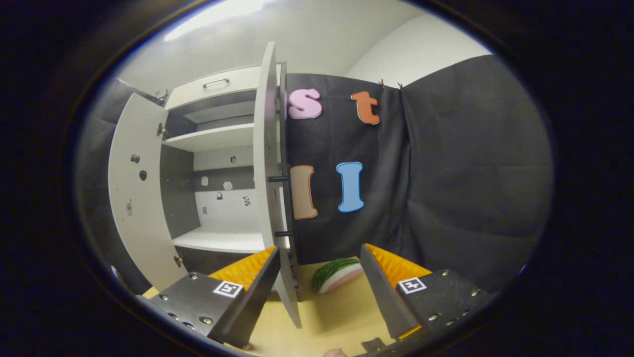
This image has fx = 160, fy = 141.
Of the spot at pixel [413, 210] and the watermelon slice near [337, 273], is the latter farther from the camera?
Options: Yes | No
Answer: No
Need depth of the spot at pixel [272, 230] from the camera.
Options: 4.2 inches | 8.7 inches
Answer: 8.7 inches
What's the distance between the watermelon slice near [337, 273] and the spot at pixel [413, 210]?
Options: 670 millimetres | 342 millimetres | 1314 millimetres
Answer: 670 millimetres
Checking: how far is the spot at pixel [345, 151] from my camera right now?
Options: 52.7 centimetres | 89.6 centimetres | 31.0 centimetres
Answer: 89.6 centimetres
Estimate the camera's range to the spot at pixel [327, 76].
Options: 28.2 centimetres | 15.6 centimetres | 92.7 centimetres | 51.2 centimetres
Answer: 92.7 centimetres
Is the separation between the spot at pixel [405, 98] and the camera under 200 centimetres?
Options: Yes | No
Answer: Yes
